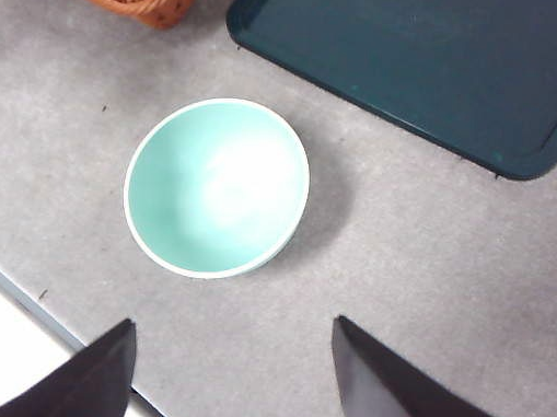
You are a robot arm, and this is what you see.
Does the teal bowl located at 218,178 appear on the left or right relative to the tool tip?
Left.

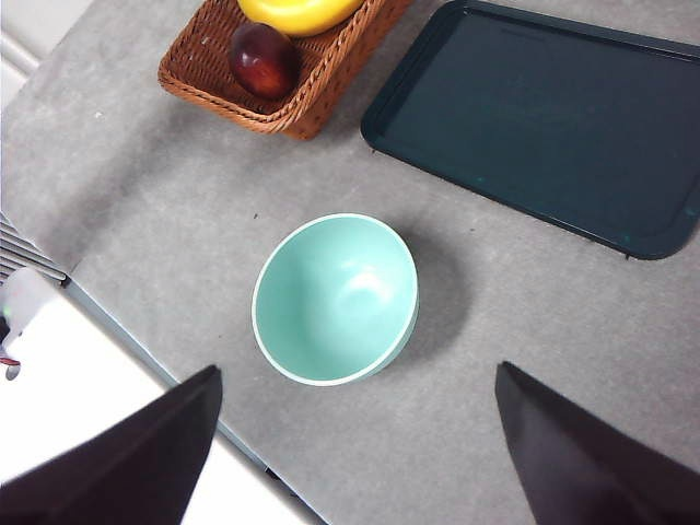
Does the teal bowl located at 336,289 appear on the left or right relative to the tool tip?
Left.

